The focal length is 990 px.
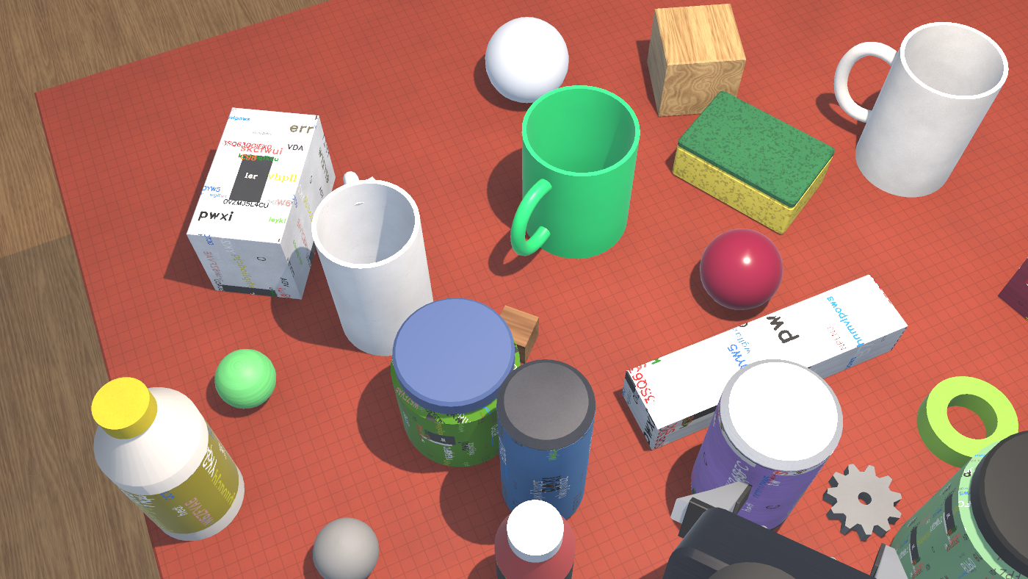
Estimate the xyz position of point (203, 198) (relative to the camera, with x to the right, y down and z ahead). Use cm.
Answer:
(-21.1, -6.2, 67.3)

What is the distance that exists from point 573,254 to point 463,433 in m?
0.19

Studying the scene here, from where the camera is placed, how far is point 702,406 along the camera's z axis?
0.63 m

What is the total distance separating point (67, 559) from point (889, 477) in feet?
3.63

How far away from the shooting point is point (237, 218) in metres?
0.66

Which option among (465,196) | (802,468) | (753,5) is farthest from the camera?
(753,5)

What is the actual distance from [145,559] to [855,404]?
1009mm

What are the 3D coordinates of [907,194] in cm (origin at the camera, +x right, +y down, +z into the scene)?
(29.9, -7.2, 75.4)

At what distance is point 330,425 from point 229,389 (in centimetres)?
7.0

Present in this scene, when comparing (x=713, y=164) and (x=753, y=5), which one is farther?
(x=753, y=5)

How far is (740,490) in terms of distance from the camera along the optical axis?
0.53 meters

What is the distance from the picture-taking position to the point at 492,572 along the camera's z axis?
61.3 cm

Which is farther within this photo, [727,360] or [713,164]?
[713,164]

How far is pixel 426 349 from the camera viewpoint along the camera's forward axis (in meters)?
0.59

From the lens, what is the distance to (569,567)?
1.784ft

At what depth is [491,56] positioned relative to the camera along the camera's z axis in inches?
30.39

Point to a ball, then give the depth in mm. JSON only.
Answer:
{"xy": [245, 378], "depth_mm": 642}

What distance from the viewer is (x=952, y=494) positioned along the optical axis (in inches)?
20.41
